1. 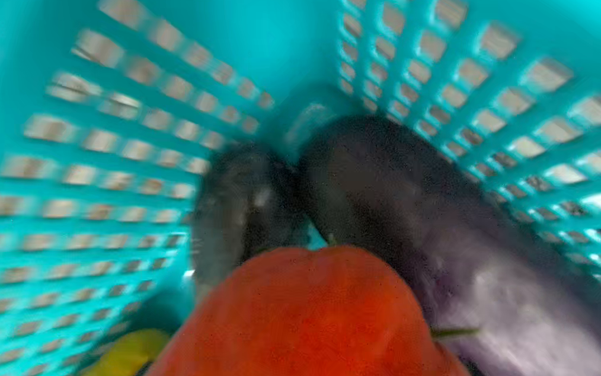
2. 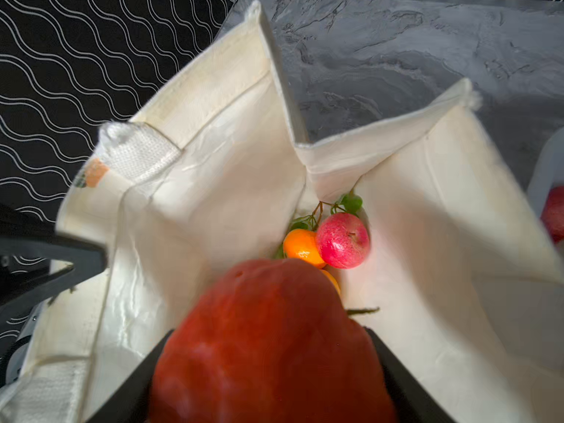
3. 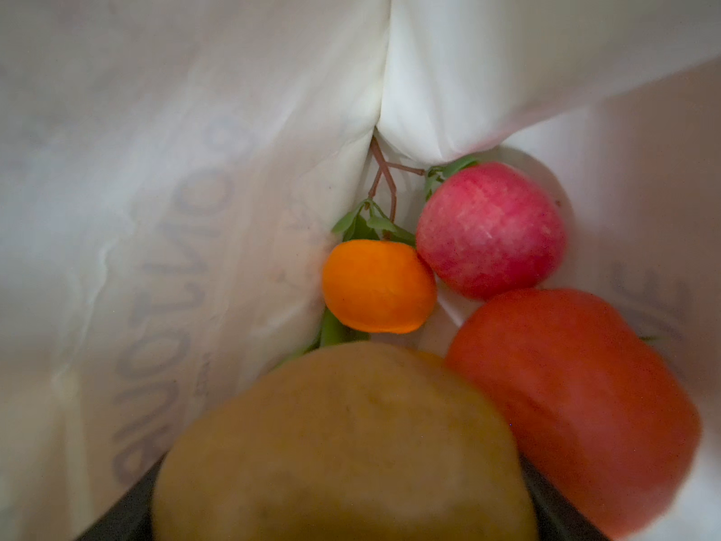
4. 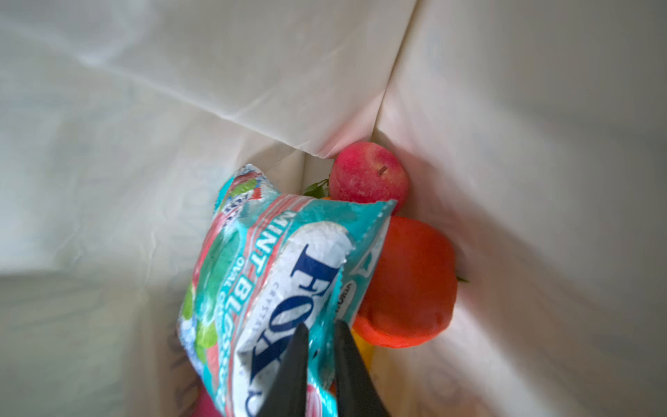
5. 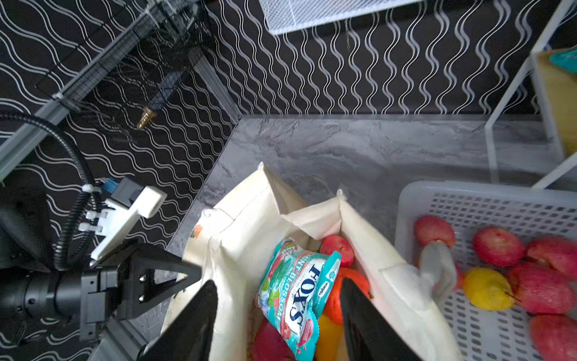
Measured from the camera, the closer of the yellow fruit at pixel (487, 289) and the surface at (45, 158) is the yellow fruit at pixel (487, 289).
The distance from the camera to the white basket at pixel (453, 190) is 12.7 inches.
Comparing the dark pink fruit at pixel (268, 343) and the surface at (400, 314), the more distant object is the dark pink fruit at pixel (268, 343).
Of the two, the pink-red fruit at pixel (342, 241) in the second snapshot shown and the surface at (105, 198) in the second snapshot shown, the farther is the pink-red fruit at pixel (342, 241) in the second snapshot shown.
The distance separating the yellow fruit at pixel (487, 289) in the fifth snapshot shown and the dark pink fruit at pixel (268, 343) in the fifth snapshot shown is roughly 12.5 inches.
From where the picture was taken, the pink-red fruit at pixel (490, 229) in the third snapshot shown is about 4.9 inches away.
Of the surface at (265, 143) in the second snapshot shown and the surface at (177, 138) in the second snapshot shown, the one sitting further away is the surface at (265, 143) in the second snapshot shown.
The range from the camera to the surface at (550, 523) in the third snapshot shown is 2.5 inches.
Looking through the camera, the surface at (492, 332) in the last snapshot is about 11.7 inches away.
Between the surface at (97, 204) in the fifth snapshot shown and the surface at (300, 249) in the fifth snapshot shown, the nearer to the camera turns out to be the surface at (97, 204) in the fifth snapshot shown.
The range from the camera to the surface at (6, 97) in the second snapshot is 14.1 inches.
